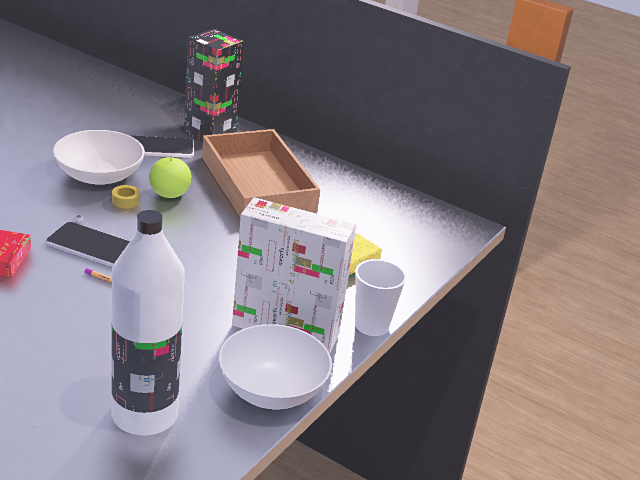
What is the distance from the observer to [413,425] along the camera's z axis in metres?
2.35

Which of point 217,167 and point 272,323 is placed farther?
point 217,167

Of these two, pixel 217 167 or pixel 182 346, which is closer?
pixel 182 346

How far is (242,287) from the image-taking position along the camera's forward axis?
150.4 cm

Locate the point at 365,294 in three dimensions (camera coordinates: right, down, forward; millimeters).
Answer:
(68, 81, 1520)

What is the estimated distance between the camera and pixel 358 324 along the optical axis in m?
1.57

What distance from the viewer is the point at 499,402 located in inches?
110.69

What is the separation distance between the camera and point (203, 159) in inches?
77.48

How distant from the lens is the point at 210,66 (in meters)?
1.93

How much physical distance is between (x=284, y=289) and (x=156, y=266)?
1.021 feet

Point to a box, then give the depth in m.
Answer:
[212,84], 1.948 m

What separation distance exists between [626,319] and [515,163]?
147.8 centimetres

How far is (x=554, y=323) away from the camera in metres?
3.15

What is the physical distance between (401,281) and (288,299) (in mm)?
181

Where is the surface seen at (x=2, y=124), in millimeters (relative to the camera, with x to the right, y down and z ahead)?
(-622, -226, 1997)

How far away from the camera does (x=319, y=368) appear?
1438mm

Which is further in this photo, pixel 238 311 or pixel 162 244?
pixel 238 311

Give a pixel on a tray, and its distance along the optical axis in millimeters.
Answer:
[259,170], 1952 millimeters

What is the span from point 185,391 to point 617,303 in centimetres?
219.2
